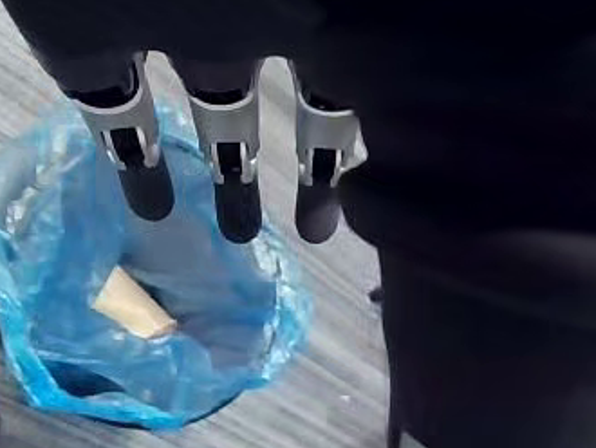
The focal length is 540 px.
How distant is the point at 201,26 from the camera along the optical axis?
0.079 metres

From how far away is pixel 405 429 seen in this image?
0.234ft

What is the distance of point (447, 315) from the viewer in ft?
0.198

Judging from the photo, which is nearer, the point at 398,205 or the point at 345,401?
the point at 398,205

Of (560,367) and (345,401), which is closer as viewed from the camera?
(560,367)

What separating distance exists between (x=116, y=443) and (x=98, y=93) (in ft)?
1.799

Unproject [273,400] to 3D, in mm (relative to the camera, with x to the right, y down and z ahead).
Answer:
(-32, 225, 678)

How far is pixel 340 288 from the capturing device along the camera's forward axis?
0.760 meters

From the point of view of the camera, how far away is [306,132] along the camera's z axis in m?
0.142

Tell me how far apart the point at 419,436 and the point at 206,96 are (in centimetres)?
10.4

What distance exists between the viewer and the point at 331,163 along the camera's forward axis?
0.148 meters

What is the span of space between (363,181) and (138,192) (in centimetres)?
11.3

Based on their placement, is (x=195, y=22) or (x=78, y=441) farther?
(x=78, y=441)

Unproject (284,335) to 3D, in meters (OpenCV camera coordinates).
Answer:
(-0.013, 0.106, 0.509)

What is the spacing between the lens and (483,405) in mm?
60

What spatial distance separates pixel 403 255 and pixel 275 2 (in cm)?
3.3

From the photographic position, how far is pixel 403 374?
7.0 cm
